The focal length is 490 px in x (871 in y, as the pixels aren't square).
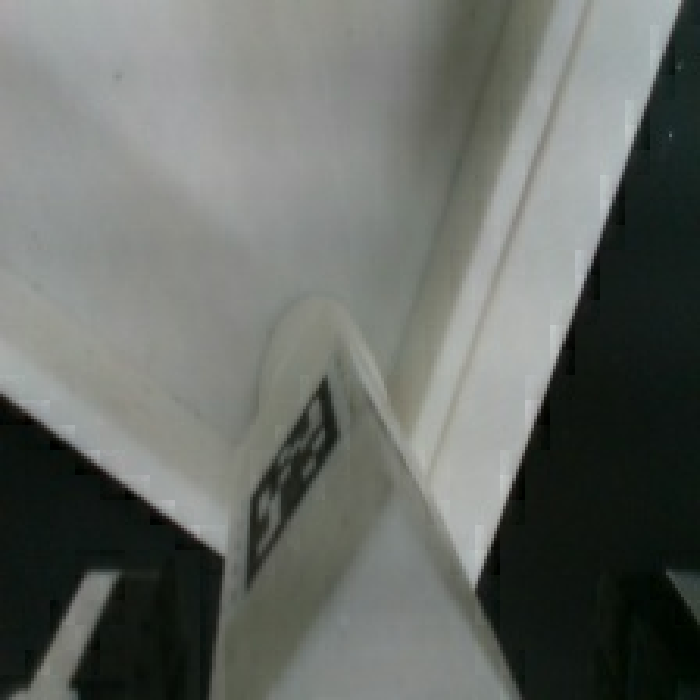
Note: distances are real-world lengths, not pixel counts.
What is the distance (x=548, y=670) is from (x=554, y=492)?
0.039 metres

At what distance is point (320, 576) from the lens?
0.063 metres

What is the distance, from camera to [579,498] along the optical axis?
170 mm

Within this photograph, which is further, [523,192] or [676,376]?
[676,376]

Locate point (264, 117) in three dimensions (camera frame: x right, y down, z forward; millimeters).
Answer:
(-25, -35, 136)

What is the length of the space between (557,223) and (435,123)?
0.038 metres

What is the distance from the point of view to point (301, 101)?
137 mm

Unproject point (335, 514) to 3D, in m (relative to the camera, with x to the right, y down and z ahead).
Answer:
(-0.003, 0.013, 0.068)

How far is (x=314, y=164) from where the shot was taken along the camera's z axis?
0.458 feet

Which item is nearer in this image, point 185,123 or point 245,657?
point 245,657

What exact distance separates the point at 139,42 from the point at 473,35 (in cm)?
9.1

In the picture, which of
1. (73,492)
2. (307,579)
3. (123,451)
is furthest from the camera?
(73,492)

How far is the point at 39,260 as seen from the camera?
13.2cm

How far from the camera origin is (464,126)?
14.5cm

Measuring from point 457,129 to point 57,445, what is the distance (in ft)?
0.413

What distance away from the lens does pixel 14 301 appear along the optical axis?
0.127 meters

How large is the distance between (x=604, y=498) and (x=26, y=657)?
188 millimetres

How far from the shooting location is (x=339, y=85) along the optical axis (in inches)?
5.43

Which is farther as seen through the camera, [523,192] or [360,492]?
[523,192]

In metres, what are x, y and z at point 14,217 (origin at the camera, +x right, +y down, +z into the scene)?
(-0.089, -0.019, 0.129)

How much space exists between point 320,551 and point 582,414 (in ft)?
0.419

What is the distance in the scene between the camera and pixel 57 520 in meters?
0.144

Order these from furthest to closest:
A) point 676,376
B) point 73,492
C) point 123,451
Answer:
point 676,376 > point 73,492 > point 123,451
